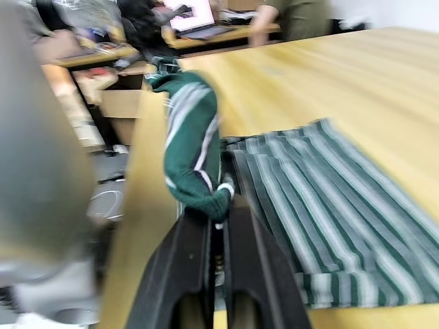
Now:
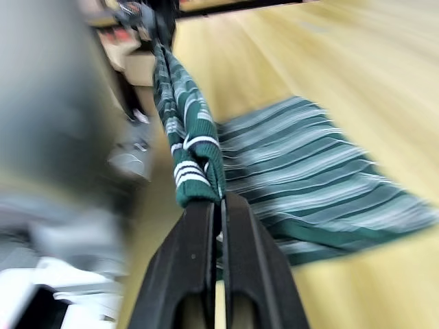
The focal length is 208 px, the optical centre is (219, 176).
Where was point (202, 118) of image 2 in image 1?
moved
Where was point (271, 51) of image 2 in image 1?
[235, 93]
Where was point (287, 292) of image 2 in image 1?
on the gripper
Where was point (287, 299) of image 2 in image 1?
on the gripper
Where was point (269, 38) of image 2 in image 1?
[233, 81]
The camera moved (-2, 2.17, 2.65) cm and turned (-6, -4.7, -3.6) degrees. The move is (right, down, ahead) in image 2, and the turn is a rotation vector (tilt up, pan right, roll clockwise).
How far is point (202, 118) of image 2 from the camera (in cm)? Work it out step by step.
Match in image 1: it moved, so can't triangulate
Depth by eye ~ 11.2 cm
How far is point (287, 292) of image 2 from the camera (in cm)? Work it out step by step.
Match in image 1: it moves with the camera, so can't triangulate
Depth by eye ~ 5.4 cm
